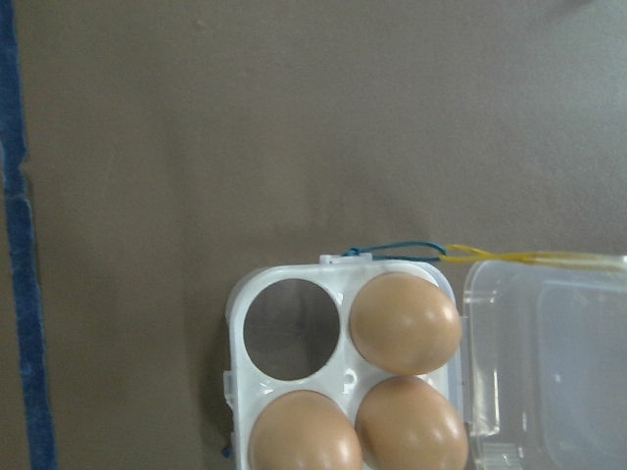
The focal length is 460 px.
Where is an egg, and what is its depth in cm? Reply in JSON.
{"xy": [304, 433], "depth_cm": 17.4}
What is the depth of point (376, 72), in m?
0.242
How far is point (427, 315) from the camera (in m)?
0.183
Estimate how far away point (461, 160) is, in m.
0.257
